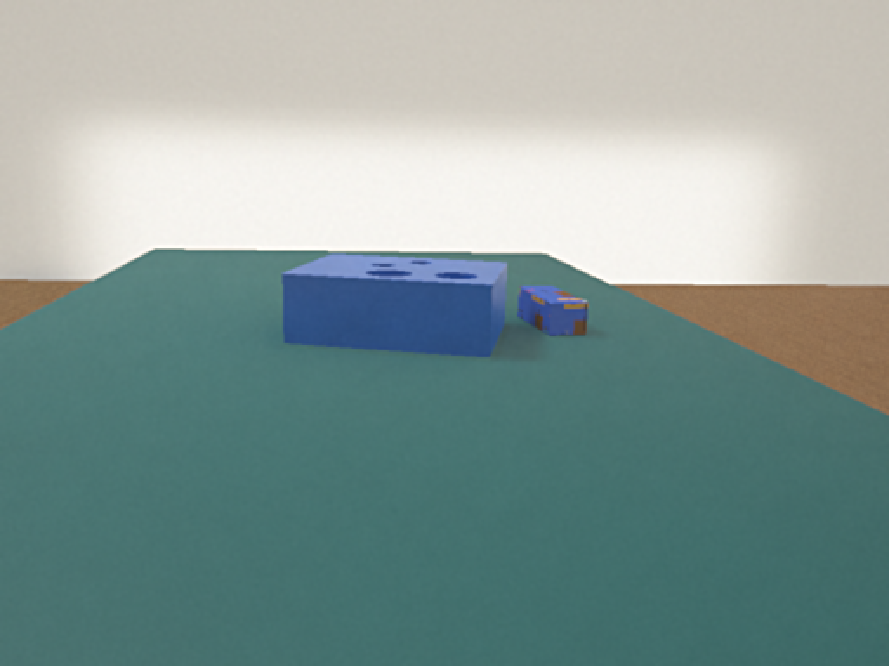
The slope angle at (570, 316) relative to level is 90 deg.
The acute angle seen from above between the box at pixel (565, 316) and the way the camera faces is 15 deg.
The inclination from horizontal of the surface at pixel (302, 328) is 90 deg.
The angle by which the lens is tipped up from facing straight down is 77 deg.
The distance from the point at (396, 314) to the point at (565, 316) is 13.1 cm.
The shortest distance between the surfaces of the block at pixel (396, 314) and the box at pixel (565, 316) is 1.8 cm.
